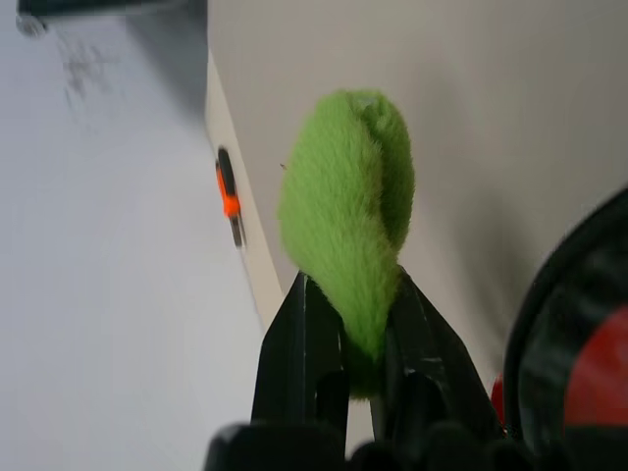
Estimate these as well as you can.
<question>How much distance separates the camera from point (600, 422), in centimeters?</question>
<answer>9.8 cm</answer>
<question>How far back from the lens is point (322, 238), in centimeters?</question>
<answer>6.8 cm</answer>
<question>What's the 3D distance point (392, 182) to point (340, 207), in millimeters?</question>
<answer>19 mm</answer>
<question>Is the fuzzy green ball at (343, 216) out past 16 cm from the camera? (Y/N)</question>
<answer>N</answer>
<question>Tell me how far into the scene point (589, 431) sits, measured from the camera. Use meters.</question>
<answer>0.054 m</answer>
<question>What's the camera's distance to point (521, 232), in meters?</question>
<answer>0.123 m</answer>
